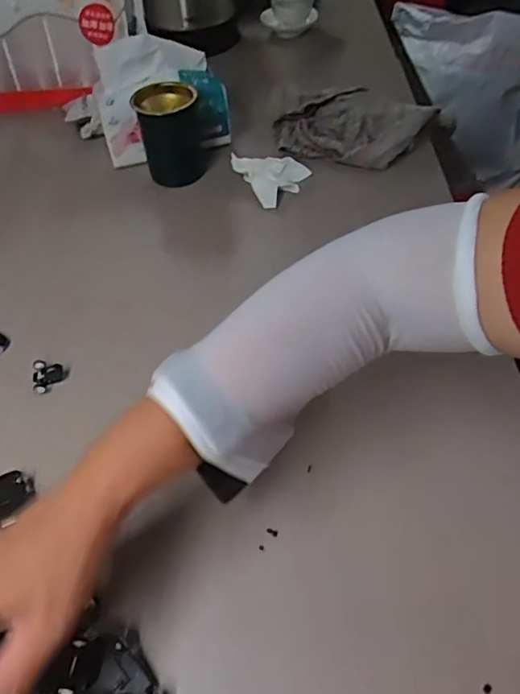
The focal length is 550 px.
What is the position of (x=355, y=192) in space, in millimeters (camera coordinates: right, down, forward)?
(118, -191, 674)

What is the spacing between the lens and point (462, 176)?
114.2 centimetres

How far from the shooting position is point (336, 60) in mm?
962

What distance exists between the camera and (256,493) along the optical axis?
1.347 ft

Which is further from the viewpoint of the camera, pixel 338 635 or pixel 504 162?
pixel 504 162

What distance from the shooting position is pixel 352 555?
39.5 cm

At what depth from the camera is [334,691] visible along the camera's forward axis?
357 millimetres

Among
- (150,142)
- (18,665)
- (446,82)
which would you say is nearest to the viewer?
(18,665)

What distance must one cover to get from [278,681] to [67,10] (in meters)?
0.83

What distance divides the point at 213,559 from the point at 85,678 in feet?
0.35

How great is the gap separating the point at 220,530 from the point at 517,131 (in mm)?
1213

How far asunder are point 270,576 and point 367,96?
0.59m

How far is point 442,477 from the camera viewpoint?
401 millimetres

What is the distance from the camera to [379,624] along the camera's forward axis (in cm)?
37.6

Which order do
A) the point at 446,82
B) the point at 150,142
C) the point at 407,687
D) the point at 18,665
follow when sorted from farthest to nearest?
the point at 446,82
the point at 150,142
the point at 407,687
the point at 18,665

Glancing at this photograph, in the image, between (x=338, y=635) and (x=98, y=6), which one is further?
(x=98, y=6)

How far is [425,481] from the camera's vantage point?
40.2 centimetres

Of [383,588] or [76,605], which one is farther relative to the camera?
[383,588]

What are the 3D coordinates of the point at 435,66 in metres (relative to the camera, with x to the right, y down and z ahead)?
(0.352, -0.564, 1.100)

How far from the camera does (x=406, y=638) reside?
0.37m

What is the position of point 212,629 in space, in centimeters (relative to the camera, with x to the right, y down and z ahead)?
(-3.2, 19.2, 37.1)

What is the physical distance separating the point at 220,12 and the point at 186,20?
124 millimetres

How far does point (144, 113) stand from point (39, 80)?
0.31 m
